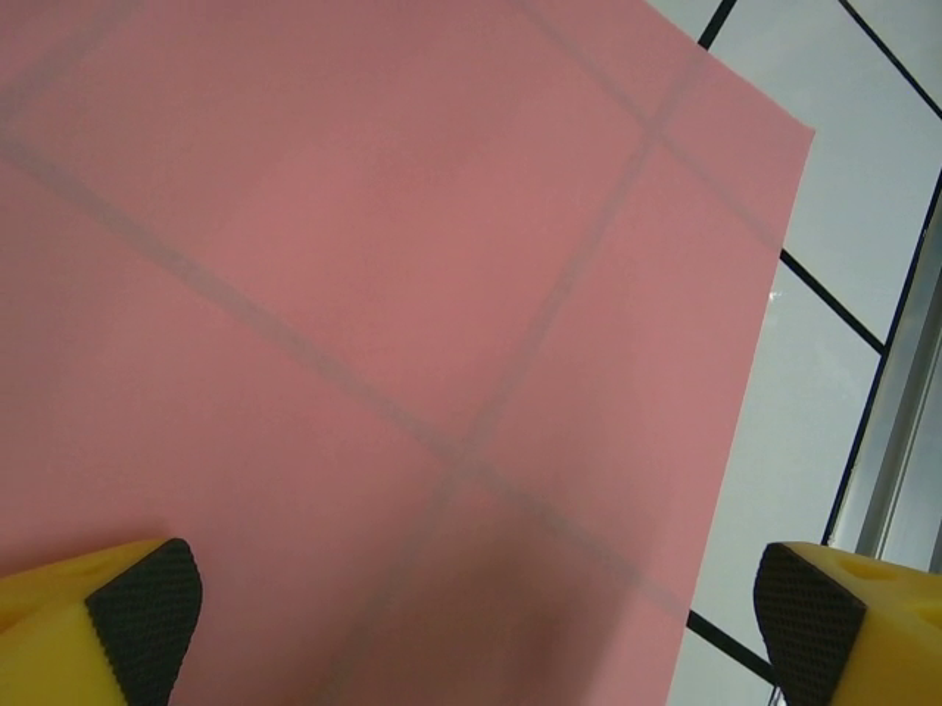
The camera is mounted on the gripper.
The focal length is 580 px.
How far must the fingertips go to be at the pink sheet near (368, 294)?
(A) 11 cm (B) 22 cm (C) 3 cm (D) 6 cm
=> D
How far must the fingertips go to be at the grey strip near (916, 412)?
(A) 16 cm (B) 8 cm (C) 4 cm
=> A
